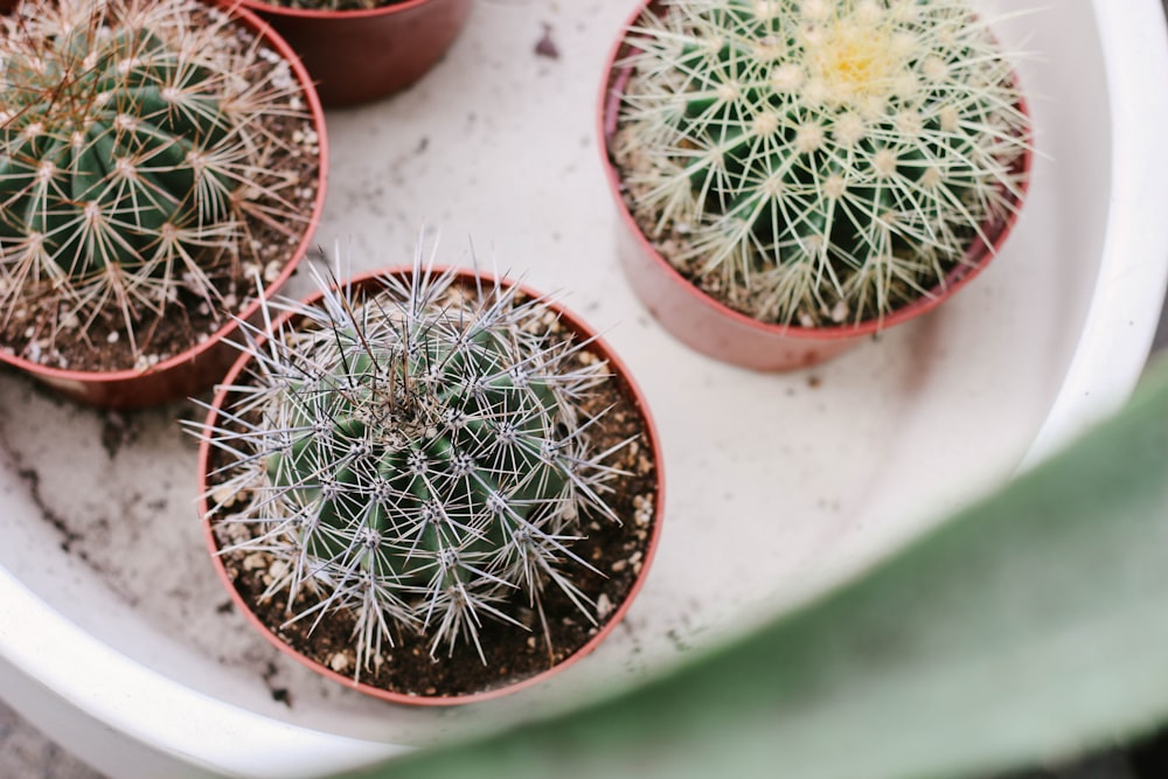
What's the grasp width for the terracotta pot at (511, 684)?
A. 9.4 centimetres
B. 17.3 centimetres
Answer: A. 9.4 centimetres
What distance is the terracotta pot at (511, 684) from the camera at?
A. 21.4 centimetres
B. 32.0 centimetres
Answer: B. 32.0 centimetres
